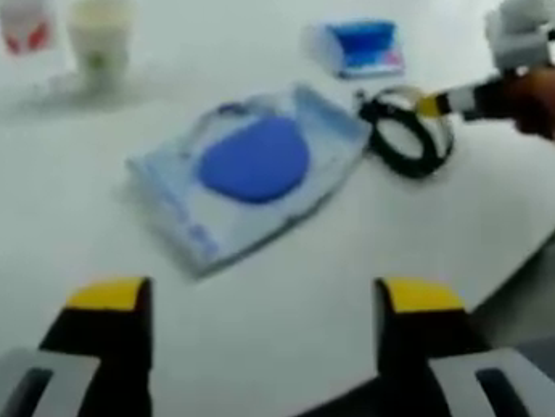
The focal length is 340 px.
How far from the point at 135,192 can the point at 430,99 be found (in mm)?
300

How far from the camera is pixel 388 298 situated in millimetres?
104

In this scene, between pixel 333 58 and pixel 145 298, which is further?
pixel 333 58

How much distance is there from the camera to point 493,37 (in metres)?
0.250

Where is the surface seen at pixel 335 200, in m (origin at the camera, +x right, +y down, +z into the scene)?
(0.049, -0.006, 0.289)

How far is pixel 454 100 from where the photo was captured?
29.6cm

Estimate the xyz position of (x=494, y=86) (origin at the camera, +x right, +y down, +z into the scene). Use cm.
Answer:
(20.8, -10.3, 26.2)

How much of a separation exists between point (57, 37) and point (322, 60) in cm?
30.9

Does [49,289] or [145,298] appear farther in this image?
[49,289]

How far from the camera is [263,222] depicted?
255mm

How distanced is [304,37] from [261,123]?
19.7cm

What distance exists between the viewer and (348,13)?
1.644ft

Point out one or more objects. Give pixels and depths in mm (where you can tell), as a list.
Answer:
- cup [100, 39]: 236 mm
- wipes pack [362, 47]: 407 mm
- cable [407, 129]
- table [53, 229]: 213 mm

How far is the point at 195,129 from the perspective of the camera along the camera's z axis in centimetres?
28.8

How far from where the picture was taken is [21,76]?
0.891 feet

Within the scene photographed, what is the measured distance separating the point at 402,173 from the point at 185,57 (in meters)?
0.262

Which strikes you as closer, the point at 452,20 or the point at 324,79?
the point at 324,79

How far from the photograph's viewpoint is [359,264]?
0.857ft
